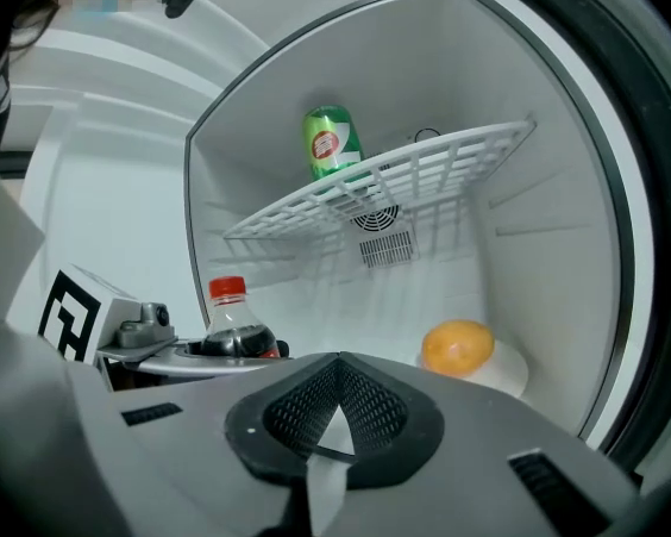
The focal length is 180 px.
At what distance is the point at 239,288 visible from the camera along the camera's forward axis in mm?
132

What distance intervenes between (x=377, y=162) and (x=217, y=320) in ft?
0.567

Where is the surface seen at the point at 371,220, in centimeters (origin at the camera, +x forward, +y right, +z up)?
(29.1, 6.1, 8.0)

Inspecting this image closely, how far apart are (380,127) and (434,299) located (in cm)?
30.2

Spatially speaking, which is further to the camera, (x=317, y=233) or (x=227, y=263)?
(x=317, y=233)

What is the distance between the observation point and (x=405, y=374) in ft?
0.252

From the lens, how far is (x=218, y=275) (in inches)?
8.33

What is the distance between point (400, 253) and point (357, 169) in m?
0.188

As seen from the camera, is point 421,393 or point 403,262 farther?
point 403,262

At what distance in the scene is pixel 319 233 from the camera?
35.2cm

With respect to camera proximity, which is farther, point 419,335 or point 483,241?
point 419,335

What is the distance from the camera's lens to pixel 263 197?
0.301 m

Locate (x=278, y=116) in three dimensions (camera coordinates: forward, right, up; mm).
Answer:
(198, -79, 210)

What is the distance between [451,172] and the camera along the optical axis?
163 millimetres

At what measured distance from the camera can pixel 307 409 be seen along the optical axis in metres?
0.075

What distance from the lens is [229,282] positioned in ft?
0.419

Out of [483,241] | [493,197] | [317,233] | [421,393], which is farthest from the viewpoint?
[317,233]

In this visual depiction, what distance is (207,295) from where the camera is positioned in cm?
19.7

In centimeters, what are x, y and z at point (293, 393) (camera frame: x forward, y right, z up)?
(6.6, -1.8, -5.3)

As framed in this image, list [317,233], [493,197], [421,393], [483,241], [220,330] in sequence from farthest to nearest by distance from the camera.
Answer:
1. [317,233]
2. [483,241]
3. [493,197]
4. [220,330]
5. [421,393]

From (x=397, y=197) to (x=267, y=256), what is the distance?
0.734ft

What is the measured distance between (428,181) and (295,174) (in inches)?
10.61

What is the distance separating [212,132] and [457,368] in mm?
429
